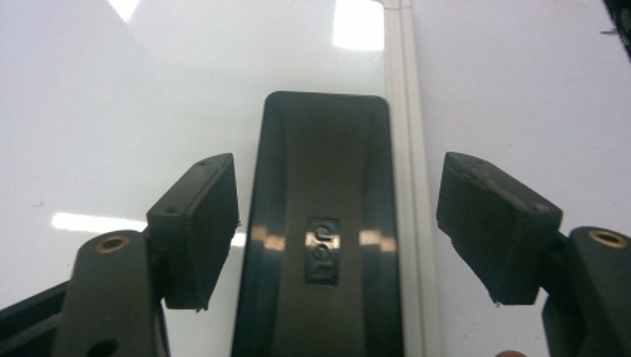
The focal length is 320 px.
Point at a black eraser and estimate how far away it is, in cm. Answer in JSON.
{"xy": [323, 149], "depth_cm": 12.2}
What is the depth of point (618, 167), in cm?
17.0
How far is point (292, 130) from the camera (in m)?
0.126
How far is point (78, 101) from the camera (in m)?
0.173
